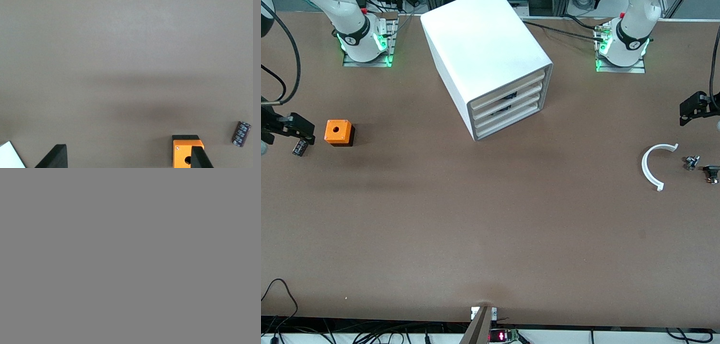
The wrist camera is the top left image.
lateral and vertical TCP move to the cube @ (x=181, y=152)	right 104 mm, then down 173 mm
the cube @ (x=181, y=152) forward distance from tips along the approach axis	334 mm
